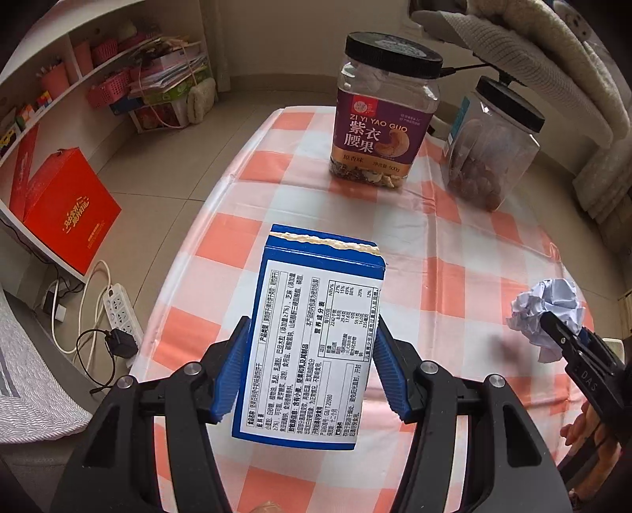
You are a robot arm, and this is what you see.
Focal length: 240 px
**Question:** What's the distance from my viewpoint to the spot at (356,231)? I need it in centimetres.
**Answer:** Roughly 24.2 centimetres from the viewpoint.

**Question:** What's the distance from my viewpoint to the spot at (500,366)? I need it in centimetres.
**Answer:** Roughly 17.3 centimetres from the viewpoint.

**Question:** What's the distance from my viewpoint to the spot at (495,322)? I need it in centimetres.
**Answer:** Roughly 19.5 centimetres from the viewpoint.

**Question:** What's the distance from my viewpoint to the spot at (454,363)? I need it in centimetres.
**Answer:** Roughly 17.9 centimetres from the viewpoint.

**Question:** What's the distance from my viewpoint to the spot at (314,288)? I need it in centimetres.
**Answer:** Roughly 10.3 centimetres from the viewpoint.

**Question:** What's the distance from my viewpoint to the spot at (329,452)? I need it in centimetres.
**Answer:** Roughly 14.7 centimetres from the viewpoint.

